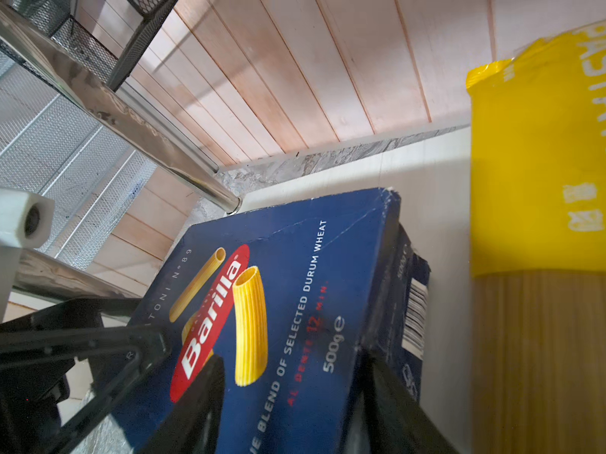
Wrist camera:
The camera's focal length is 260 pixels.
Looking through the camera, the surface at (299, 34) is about 0.314 meters away.
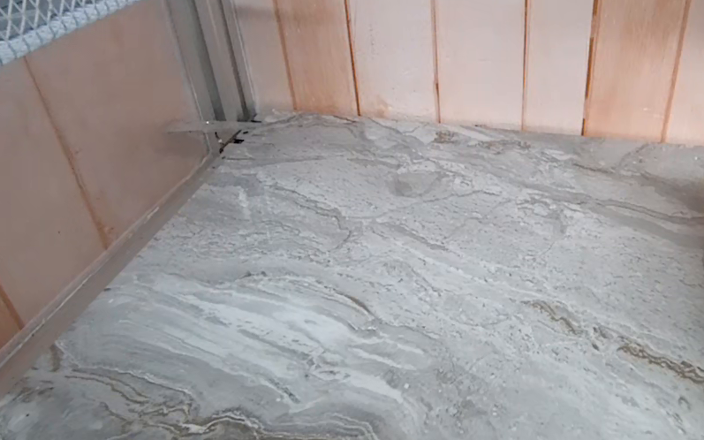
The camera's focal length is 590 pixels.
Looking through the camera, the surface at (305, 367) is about 0.280 meters away.
